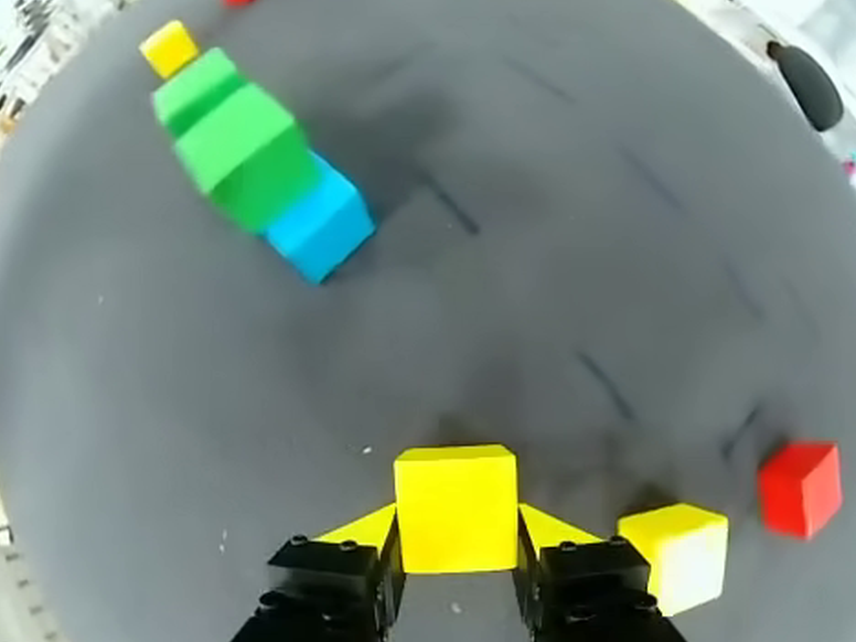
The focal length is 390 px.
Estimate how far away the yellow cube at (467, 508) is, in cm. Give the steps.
Real size: about 2.9 cm
Endpoints: (398, 512), (517, 506)
Size in pixels = sqrt((517 - 398)^2 + (512 - 506)^2) = 119 px
Depth = focal length * real size / size in pixels = 390 * 2.9 / 119 = 9.5 cm
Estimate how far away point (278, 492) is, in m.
0.122
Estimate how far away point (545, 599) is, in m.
0.065
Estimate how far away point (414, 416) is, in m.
0.128
